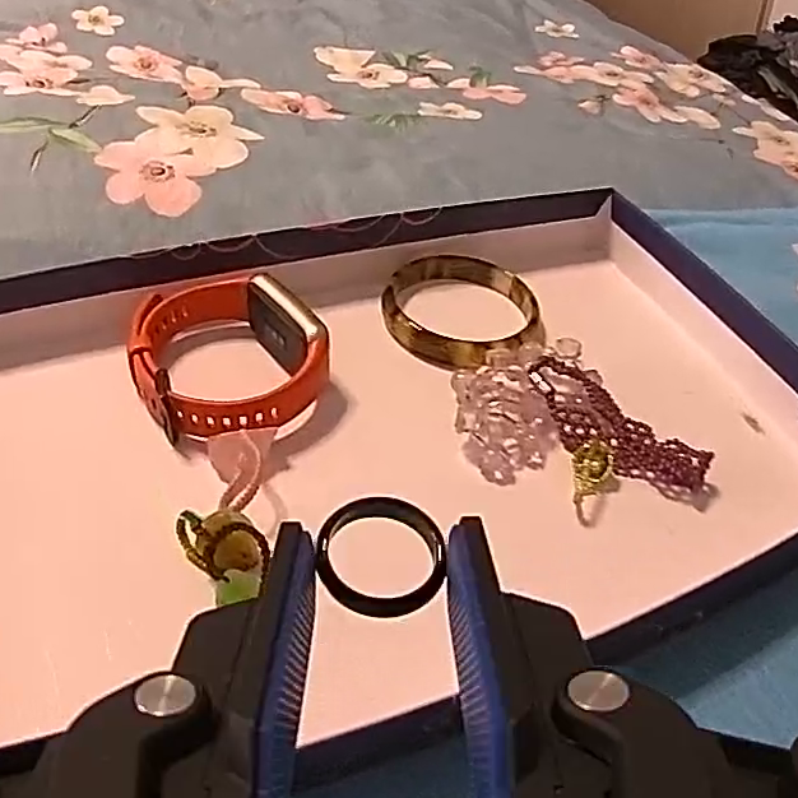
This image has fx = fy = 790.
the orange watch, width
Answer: The breadth of the orange watch is about 6.5 cm.
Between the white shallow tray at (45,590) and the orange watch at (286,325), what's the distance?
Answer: A straight line from the white shallow tray at (45,590) to the orange watch at (286,325) would be 11.6 cm long.
